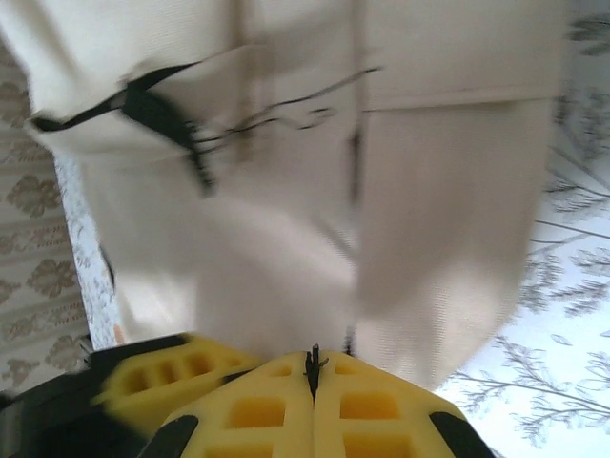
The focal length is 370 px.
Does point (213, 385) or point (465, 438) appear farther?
point (213, 385)

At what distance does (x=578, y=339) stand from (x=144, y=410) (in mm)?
160

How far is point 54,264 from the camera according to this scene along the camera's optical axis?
63.0cm

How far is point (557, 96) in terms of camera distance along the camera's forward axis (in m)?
0.12

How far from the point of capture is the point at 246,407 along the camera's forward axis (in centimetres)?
7.1

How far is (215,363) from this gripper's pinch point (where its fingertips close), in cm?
7.5

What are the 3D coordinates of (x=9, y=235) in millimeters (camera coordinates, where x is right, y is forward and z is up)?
(-471, 580, -10)

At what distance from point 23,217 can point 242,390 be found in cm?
68.7

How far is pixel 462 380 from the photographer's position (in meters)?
0.17

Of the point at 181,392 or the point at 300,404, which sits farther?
the point at 181,392

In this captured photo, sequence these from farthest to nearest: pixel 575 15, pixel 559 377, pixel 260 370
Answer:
pixel 559 377, pixel 575 15, pixel 260 370

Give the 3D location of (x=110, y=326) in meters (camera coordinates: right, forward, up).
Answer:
(-0.281, 0.525, -0.139)

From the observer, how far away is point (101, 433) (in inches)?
5.11

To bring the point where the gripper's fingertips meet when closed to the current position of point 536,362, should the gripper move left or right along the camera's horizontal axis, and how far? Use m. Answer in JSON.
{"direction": "right", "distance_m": 0.090}

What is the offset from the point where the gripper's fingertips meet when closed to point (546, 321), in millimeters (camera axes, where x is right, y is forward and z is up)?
(90, 47, 0)

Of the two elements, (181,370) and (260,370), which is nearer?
(260,370)

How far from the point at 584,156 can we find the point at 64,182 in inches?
23.88

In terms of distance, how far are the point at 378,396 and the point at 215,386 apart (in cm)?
9.5

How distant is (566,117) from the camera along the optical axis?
0.12 meters

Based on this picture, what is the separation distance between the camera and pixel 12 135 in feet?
1.88

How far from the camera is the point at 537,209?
13.5 cm

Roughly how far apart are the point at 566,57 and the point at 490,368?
0.12 metres

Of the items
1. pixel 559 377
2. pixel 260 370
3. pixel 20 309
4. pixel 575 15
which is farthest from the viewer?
pixel 20 309

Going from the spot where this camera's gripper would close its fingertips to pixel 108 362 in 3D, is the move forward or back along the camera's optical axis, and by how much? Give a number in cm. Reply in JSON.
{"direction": "forward", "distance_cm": 4.8}

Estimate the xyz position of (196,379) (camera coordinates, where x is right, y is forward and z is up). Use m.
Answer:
(-0.043, 0.145, -0.059)

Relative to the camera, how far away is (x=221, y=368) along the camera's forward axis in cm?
15.2
